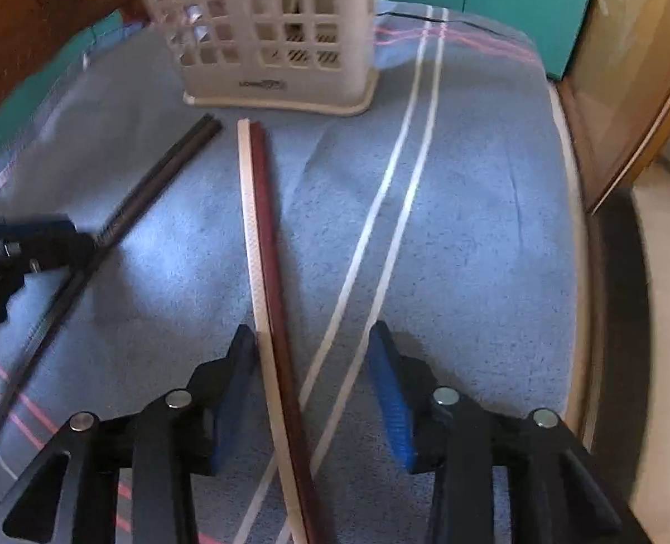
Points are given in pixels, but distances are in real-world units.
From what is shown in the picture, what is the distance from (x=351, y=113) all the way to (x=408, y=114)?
3.4 centimetres

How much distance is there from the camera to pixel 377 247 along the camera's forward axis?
0.471 feet

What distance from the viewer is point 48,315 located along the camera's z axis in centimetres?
12.8

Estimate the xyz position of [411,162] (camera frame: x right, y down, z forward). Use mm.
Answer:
(40, -56, 167)

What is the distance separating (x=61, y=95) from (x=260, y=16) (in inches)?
8.98

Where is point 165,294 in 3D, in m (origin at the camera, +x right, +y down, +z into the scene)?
(-0.075, 0.011, 0.138)

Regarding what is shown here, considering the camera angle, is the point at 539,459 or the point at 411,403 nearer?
the point at 539,459

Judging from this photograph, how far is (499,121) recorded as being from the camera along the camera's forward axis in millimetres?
179

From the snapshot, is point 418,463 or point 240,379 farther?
point 240,379

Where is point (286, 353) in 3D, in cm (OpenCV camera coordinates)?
(-1.8, 3.1, 12.6)

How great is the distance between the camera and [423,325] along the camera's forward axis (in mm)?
125

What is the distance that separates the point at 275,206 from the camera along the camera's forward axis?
0.157 meters

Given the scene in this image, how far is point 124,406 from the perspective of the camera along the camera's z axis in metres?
0.112

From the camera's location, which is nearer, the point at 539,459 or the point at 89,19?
the point at 539,459

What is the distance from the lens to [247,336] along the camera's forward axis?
113mm

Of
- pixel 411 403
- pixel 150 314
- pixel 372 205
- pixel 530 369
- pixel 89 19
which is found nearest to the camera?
pixel 411 403

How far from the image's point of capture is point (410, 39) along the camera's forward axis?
0.223m

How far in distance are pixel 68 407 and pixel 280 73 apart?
0.215m

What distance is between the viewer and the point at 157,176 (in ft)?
0.540

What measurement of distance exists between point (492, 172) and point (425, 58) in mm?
117

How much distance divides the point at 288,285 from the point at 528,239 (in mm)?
111

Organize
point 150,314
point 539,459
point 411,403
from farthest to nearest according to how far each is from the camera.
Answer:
point 150,314, point 411,403, point 539,459

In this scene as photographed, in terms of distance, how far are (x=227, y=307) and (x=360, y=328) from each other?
0.177 ft
